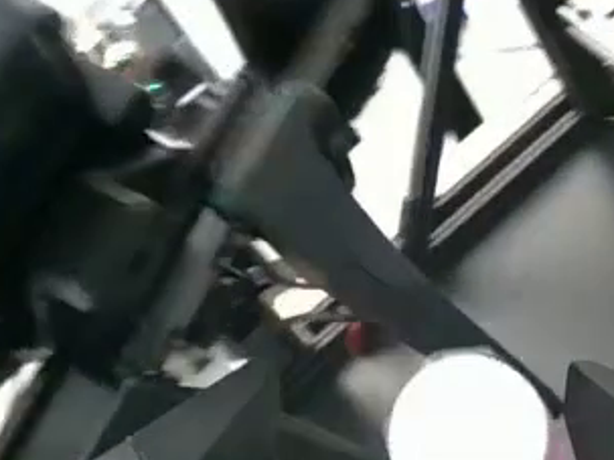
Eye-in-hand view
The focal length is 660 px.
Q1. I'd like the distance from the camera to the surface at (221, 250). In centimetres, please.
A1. Approx. 14.4 centimetres

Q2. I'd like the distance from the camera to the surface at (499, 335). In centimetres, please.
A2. Approx. 41.5 centimetres

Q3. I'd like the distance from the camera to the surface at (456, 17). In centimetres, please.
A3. Approx. 51.9 centimetres

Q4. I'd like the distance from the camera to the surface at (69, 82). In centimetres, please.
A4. Approx. 11.6 centimetres

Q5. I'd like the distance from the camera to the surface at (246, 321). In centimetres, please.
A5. Approx. 52.5 centimetres

